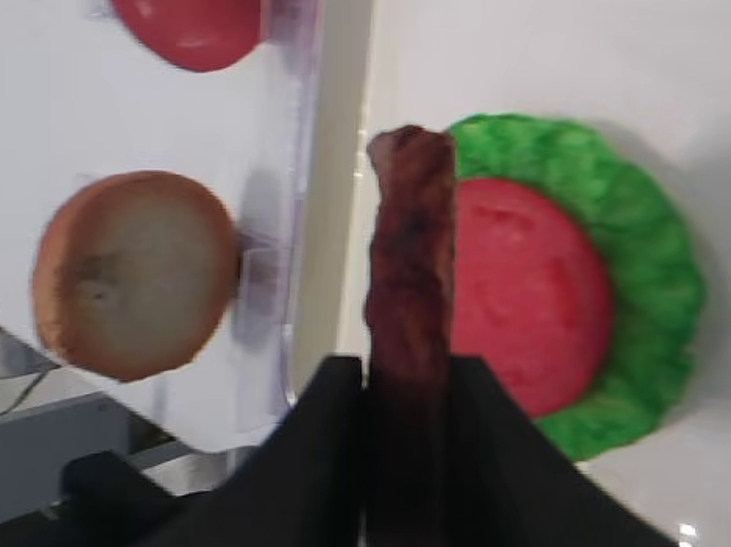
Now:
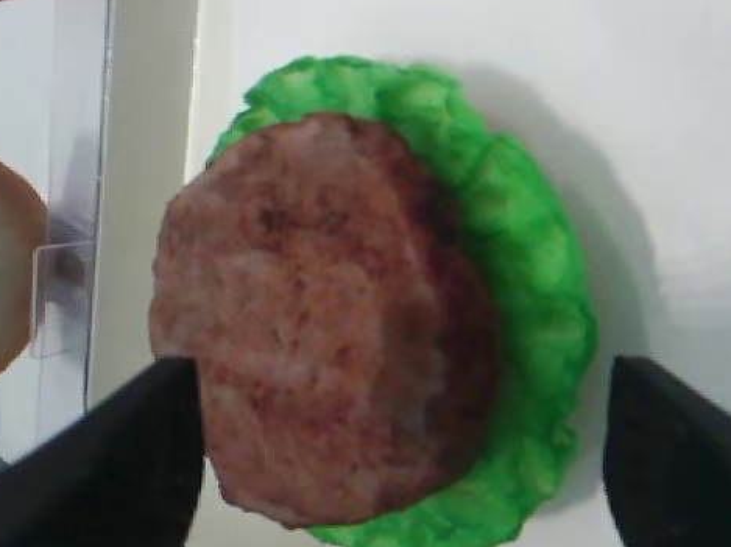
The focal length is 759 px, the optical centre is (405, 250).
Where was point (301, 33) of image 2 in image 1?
[458, 93]
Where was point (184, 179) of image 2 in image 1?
[353, 200]
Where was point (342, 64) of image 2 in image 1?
[509, 119]
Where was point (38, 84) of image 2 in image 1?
[215, 129]
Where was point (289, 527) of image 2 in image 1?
hidden
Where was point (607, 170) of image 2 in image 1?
[696, 186]
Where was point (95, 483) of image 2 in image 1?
on the gripper
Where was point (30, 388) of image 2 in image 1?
[196, 371]
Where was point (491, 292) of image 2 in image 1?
[626, 266]
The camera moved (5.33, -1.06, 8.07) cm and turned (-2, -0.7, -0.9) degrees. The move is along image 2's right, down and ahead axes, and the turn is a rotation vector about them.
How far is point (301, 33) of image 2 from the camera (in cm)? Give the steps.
In image 1: (458, 93)
Lens distortion: small
Corrected for the turn = (458, 93) rotated by (2, 0.7, 0.9) degrees = (470, 66)
Parallax in x = 470 − 301 = 169 px
Pixels from centre = 470 − 405 = 65 px
Depth = (focal length × move right − pixels from centre × move ahead) ÷ parallax = (759 × 5.33 − 65 × 8.07) ÷ 169 = (4045.47 − 524.55) ÷ 169 = 3520.92 ÷ 169 = 20.8 cm
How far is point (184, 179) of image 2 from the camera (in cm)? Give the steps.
In image 1: (353, 200)
Lens distortion: small
Corrected for the turn = (353, 200) rotated by (2, 0.7, 0.9) degrees = (363, 173)
Parallax in x = 363 − 184 = 179 px
Pixels from centre = 363 − 405 = -42 px
Depth = (focal length × move right − pixels from centre × move ahead) ÷ parallax = (759 × 5.33 − (-42) × 8.07) ÷ 179 = (4045.47 − (-338.94)) ÷ 179 = 4384.41 ÷ 179 = 24.5 cm
